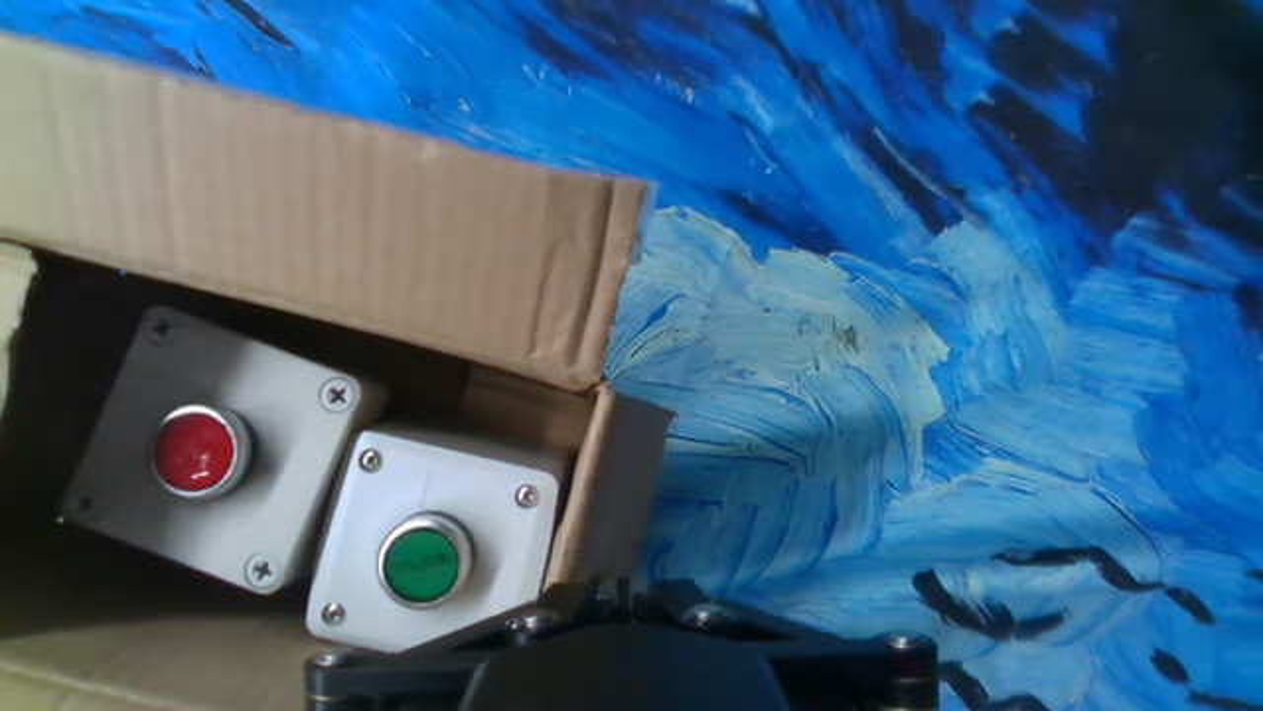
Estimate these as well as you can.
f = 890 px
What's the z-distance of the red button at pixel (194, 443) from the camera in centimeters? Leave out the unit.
27.3
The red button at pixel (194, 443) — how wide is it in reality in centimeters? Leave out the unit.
2.5
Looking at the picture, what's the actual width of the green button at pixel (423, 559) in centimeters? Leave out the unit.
2.3
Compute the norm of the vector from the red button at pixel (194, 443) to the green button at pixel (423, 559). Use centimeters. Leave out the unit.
7.8
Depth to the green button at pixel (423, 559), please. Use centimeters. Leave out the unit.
28.5
